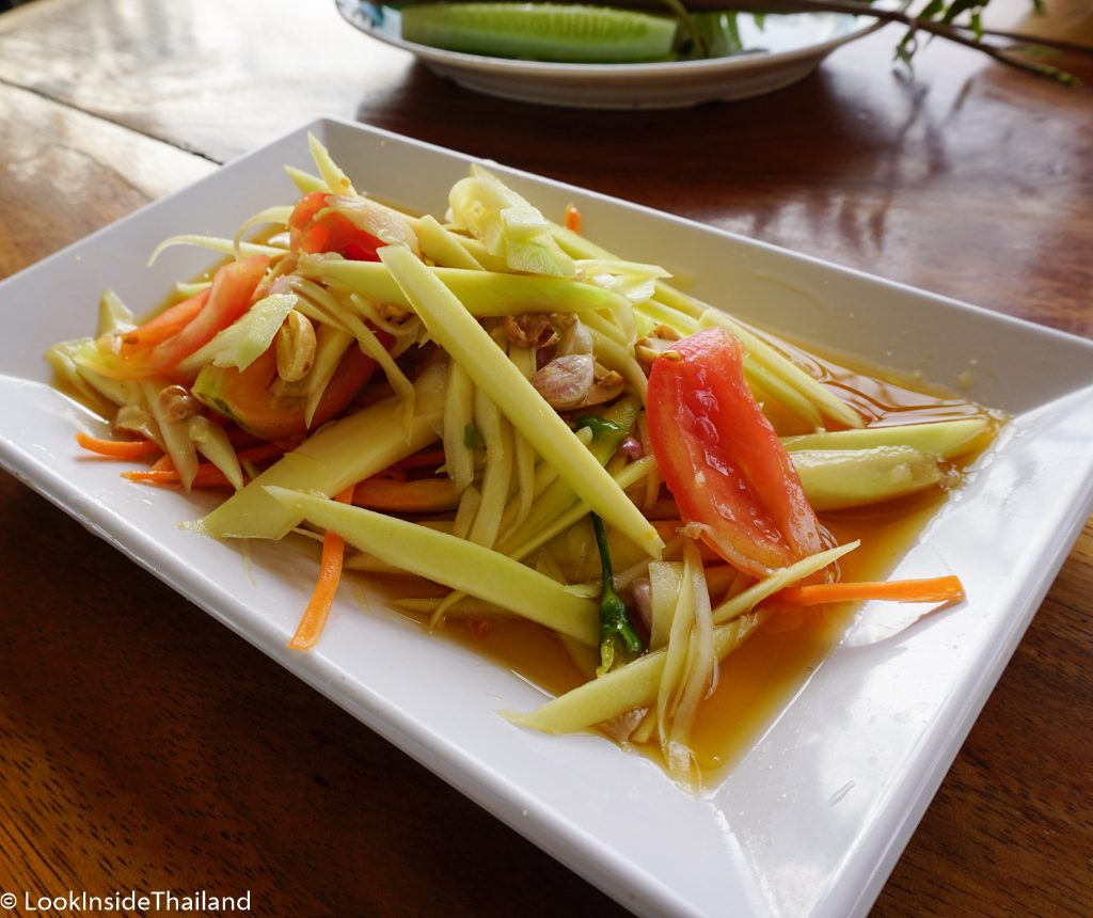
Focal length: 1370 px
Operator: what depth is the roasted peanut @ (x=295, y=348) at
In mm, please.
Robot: about 262 millimetres
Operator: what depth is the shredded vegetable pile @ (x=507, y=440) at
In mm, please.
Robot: about 260 millimetres
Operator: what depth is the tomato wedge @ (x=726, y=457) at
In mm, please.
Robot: about 256 millimetres
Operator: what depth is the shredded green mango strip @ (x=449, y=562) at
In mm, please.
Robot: about 246 millimetres
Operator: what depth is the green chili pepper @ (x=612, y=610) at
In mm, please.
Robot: about 244 millimetres
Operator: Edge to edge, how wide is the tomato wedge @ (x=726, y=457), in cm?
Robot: about 2 centimetres
